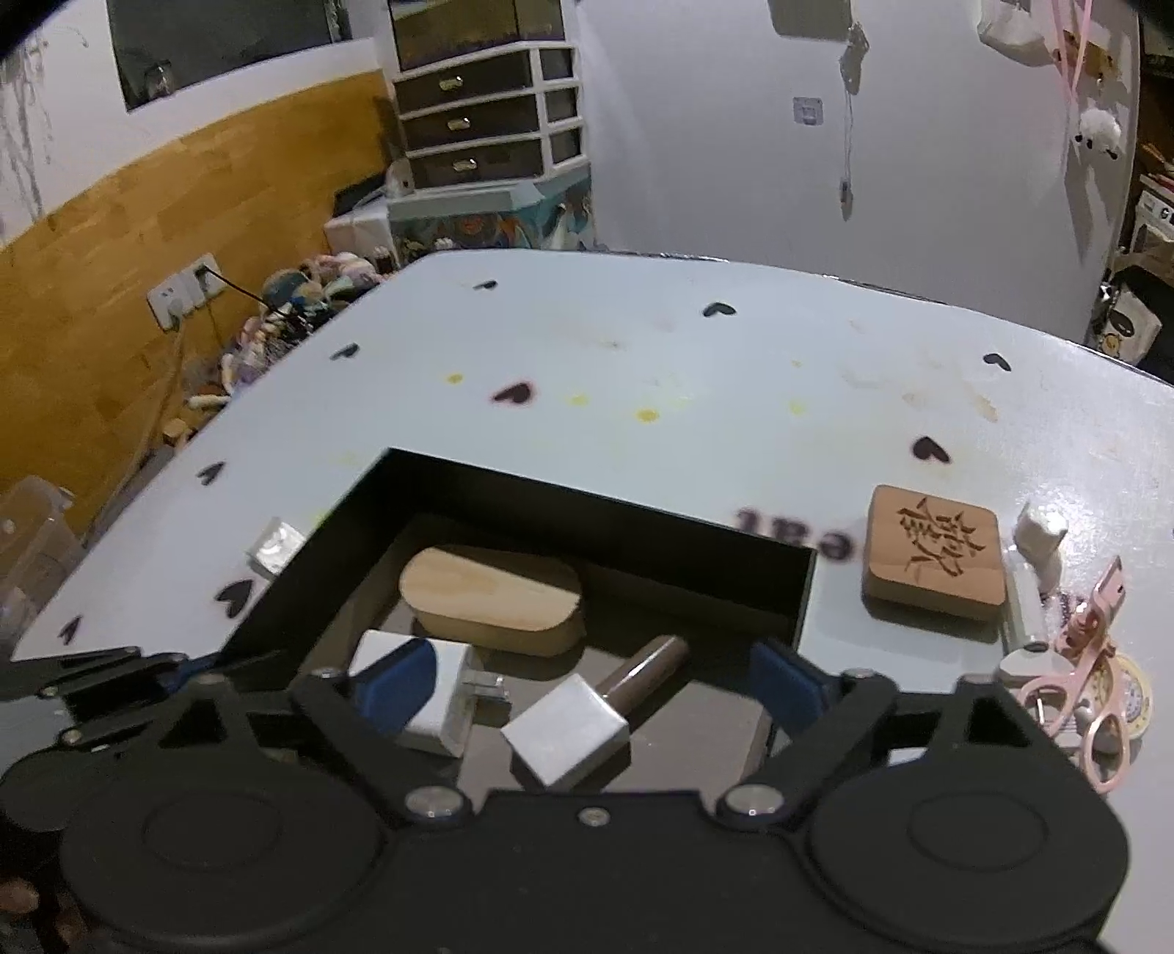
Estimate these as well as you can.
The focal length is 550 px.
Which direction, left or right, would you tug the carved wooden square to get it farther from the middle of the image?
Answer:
Right.
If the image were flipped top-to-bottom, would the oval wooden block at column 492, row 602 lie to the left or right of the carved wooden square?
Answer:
Left.
